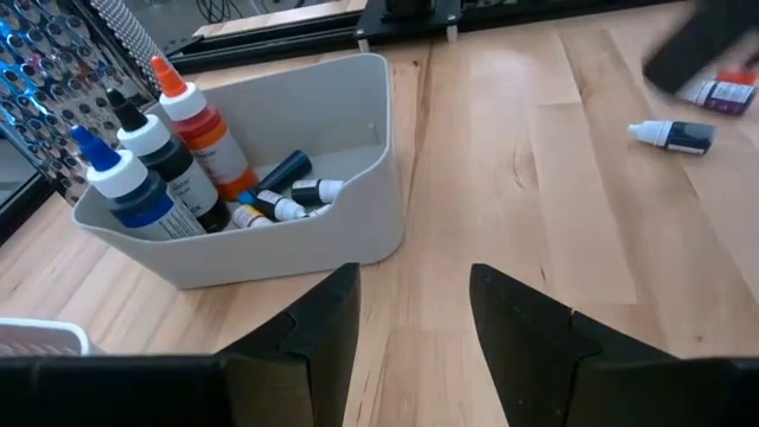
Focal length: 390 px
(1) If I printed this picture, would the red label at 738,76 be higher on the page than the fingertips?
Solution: Yes.
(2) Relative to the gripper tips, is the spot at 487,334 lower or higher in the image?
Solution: The spot at 487,334 is lower in the image.
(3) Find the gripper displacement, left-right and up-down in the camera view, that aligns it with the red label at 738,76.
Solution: Translate 25.1 centimeters right and 5.7 centimeters up.
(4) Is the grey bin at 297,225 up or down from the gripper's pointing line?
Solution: It's down in the gripper's frame.
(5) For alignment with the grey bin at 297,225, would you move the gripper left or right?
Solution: Easy: left.
